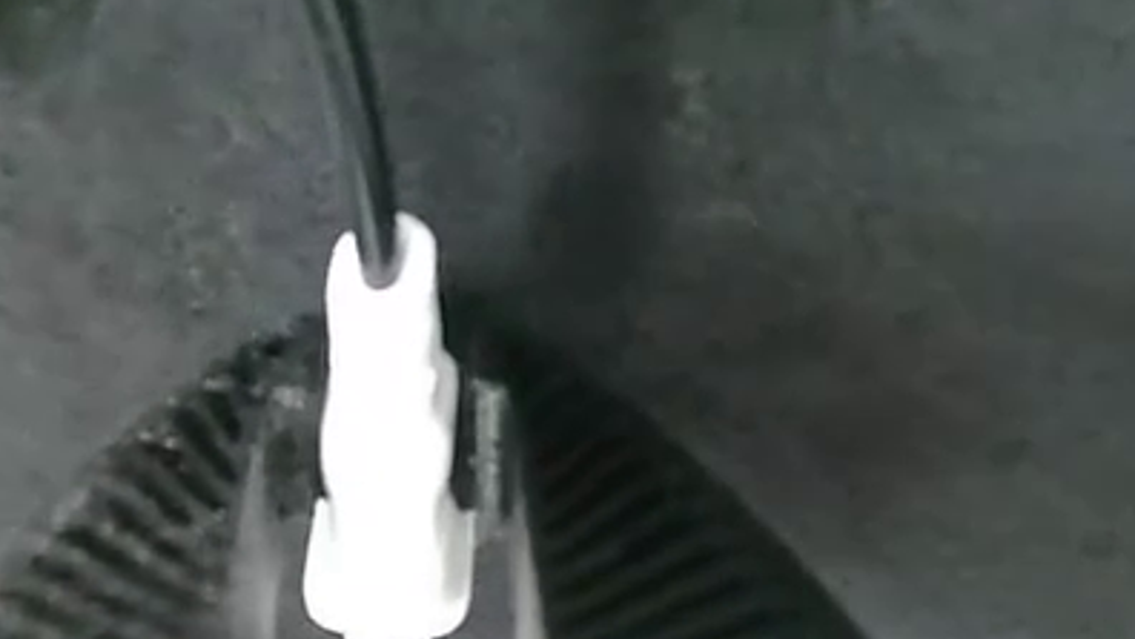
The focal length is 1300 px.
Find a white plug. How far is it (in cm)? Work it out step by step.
Position in the image: (388, 565)
Endpoints: (322, 427), (454, 435)
Size in the image = sqrt((454 - 322)^2 + (435 - 427)^2) = 132 px
Real size: about 1.2 cm
Depth = focal length * real size / size in the image = 1300 * 1.2 / 132 = 11.8 cm
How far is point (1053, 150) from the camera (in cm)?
9.5
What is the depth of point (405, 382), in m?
0.111
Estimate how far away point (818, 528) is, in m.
0.129
